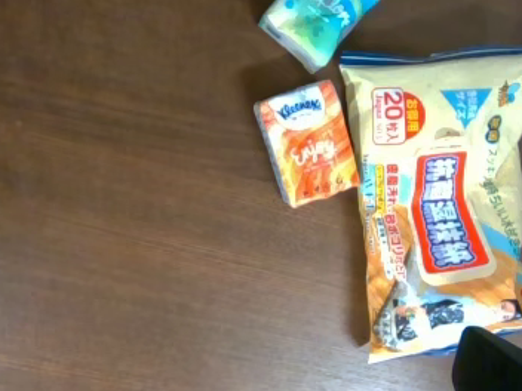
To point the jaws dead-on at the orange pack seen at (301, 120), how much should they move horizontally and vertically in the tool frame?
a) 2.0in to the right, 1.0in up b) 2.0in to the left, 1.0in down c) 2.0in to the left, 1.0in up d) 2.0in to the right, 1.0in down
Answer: d)
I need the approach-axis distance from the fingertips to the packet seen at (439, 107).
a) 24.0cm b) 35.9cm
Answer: a)
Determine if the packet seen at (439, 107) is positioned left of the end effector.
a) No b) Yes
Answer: a)
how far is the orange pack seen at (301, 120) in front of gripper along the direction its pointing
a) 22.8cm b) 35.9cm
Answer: a)
